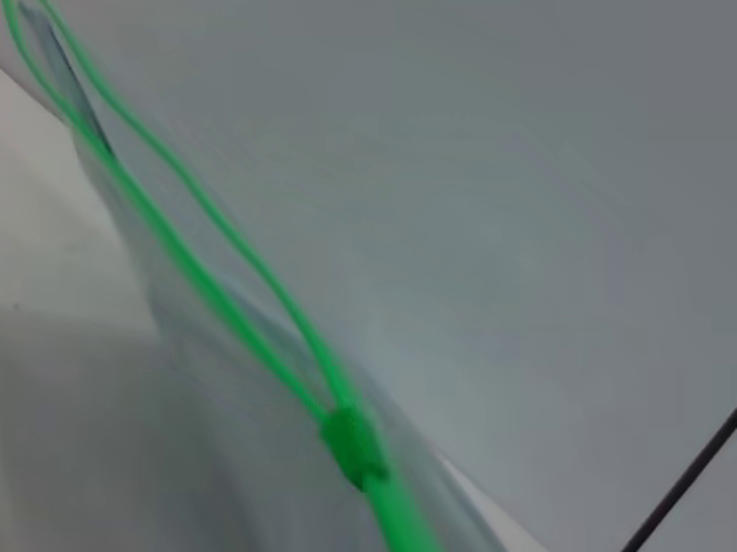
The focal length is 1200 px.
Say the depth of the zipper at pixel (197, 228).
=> Looks like 21.7 in.
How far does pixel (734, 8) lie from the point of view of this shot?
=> Looks like 15.5 in.
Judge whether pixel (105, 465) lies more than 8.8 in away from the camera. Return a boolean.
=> True
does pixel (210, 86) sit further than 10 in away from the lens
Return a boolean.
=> True
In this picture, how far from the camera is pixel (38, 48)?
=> Approximately 23.5 in.
